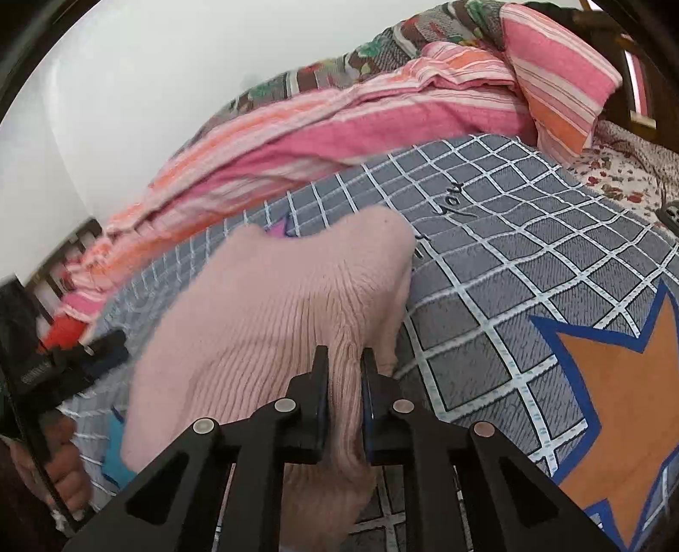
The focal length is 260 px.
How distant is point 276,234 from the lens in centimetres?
38.4

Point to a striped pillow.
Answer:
[561, 83]

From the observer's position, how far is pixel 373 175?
369mm

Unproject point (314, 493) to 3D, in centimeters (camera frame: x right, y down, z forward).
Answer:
(-1.0, 8.0, 7.3)

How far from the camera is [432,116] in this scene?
0.35 m

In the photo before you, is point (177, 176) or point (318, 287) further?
point (177, 176)

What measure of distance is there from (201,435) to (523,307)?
0.545ft

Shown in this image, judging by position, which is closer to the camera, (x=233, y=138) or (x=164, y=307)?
(x=164, y=307)

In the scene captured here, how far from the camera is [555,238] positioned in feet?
0.52

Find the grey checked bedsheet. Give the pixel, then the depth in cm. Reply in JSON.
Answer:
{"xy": [510, 236], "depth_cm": 18.4}

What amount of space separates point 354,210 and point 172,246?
0.47 metres

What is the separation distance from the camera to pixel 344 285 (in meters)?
0.15

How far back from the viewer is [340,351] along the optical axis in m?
0.11

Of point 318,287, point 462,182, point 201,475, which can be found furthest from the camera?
point 462,182

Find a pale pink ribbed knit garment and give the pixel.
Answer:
(271, 305)

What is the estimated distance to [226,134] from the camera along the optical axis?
0.45 meters

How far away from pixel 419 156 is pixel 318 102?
230 millimetres

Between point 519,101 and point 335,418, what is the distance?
1.739 ft

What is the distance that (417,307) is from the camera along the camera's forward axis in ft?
0.54

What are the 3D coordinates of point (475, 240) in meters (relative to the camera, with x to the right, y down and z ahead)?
(0.113, -0.031, 0.197)
